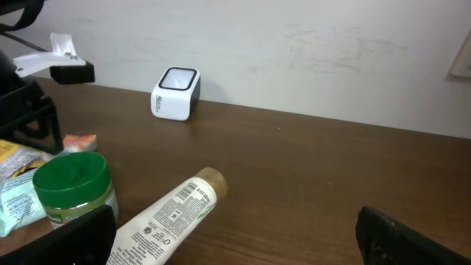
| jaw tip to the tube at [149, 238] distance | 7.1 in |
